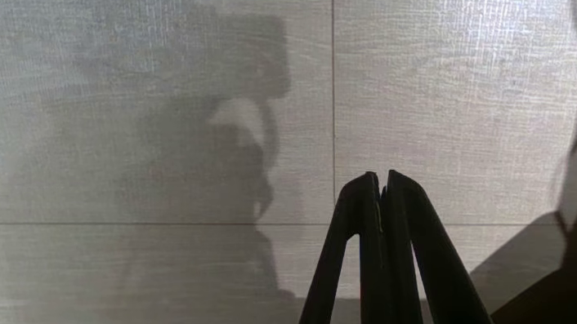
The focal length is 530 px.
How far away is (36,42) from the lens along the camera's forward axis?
43.9 cm

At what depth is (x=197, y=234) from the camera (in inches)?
18.85

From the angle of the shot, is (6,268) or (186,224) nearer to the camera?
(186,224)

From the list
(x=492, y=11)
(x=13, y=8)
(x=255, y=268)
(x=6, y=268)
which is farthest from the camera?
(x=6, y=268)

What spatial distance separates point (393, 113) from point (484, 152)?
0.082m

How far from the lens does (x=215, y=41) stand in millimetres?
422

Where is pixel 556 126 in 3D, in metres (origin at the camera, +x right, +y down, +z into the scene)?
(0.215, -0.029, 0.413)

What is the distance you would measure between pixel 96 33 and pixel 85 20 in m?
0.011

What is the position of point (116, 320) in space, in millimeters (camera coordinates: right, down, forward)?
(-164, 154, 521)

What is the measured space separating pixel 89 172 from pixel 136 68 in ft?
0.334

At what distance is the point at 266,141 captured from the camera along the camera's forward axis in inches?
17.45

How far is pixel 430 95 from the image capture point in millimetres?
417

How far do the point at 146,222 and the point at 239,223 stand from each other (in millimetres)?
82

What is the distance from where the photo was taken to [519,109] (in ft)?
1.351

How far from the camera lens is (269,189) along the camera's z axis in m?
0.456

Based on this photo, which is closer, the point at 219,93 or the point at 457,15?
the point at 457,15

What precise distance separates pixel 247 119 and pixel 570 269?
0.313 meters

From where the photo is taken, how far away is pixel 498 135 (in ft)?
1.380

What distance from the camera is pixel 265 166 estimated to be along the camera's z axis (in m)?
0.450

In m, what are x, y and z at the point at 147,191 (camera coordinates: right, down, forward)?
(-0.118, 0.026, 0.470)

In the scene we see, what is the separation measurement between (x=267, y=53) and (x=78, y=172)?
19.4cm

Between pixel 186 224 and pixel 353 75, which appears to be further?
pixel 186 224

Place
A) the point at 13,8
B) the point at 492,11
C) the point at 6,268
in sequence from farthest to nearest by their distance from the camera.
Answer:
the point at 6,268
the point at 13,8
the point at 492,11
